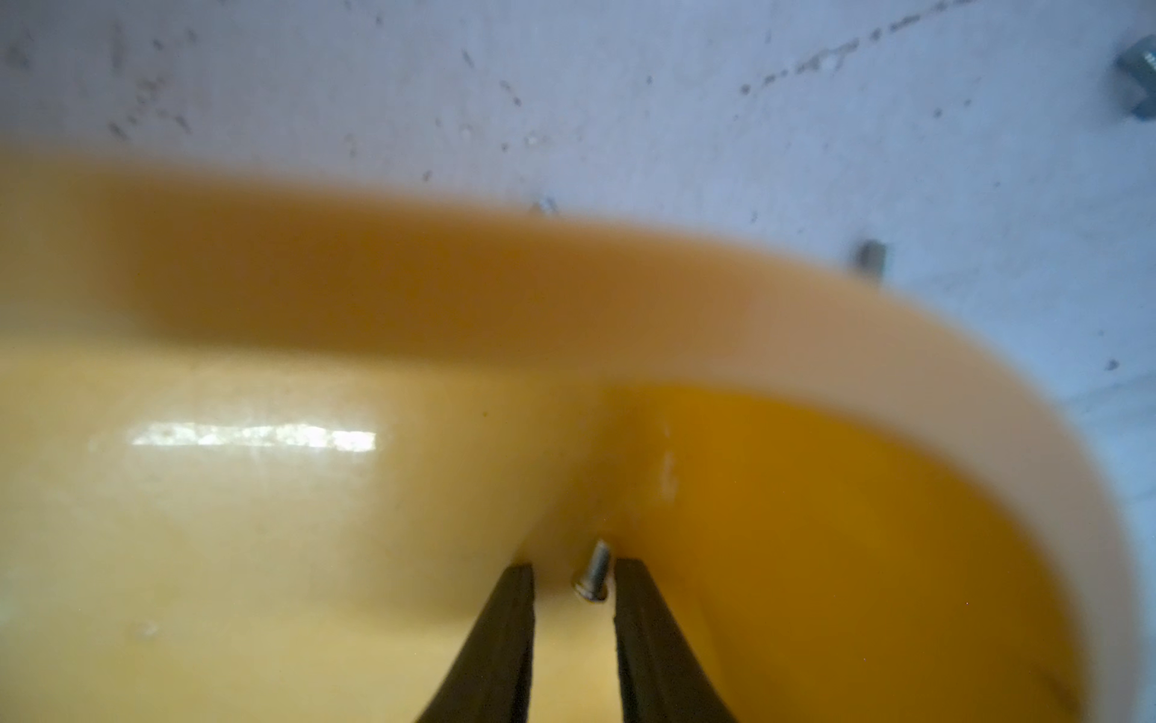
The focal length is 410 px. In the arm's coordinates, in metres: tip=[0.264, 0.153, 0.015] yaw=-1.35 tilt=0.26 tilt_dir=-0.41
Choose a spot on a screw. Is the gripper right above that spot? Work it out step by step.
Screw: pixel (592, 583)
Spot straight below the gripper: (573, 587)
Error right in the picture ≈ 0.004 m
Error up in the picture ≈ 0.002 m
Picture right, in the arm's axes = (cos(yaw), sin(yaw)) = (cos(-1.35), sin(-1.35)) = (0.219, -0.976)
Picture up, in the arm's axes = (-sin(yaw), cos(yaw)) = (0.976, 0.219)
Move = error right × picture right + error up × picture up = 0.004 × (0.219, -0.976) + 0.002 × (0.976, 0.219) = (0.003, -0.003) m
New position = tip + move = (0.264, 0.153) + (0.003, -0.003) = (0.267, 0.150) m
Distance to move = √(0.003² + (-0.003)²) = 0.004 m
Lined up (within 0.02 m)? 0.004 < 0.02, so yes
